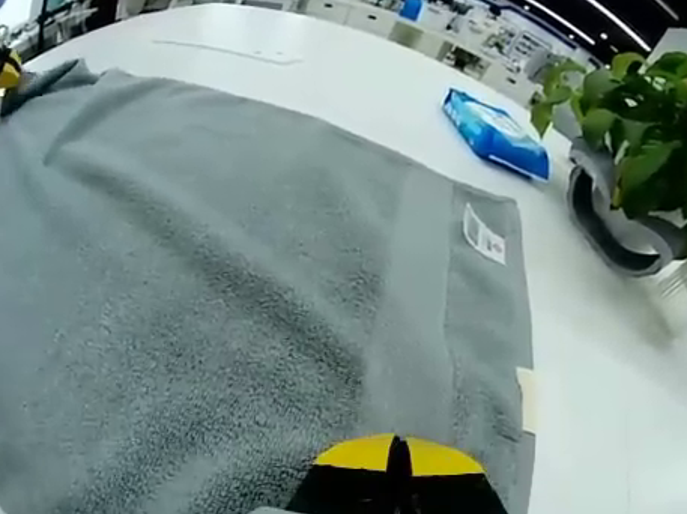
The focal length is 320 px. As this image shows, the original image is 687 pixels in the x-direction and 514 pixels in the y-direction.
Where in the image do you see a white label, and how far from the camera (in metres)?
(484, 235), 0.215 metres

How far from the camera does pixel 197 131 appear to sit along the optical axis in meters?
0.209

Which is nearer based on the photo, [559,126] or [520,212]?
[520,212]

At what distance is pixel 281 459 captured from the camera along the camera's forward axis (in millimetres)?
91

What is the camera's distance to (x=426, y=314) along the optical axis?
0.151 meters

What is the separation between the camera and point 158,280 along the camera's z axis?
0.125 m

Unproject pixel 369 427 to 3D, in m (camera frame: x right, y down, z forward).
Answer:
(0.008, 0.064, 0.106)

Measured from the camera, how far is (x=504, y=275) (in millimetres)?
189

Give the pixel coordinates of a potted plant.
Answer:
[665,145]

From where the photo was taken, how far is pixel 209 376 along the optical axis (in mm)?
104

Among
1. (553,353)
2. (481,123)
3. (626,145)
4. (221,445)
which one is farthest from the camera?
(481,123)

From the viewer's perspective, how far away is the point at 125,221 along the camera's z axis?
140 mm

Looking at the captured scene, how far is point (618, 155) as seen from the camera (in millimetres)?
232

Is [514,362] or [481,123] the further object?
[481,123]

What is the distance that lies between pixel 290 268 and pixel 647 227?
0.329 metres

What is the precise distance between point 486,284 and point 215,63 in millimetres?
395

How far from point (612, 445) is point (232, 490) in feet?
0.689

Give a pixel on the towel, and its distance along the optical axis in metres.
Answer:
[199,295], 0.126 metres

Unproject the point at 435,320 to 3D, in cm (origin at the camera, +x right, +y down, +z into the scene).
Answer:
(4.5, 3.1, 14.9)

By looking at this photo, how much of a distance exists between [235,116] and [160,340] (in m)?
0.196
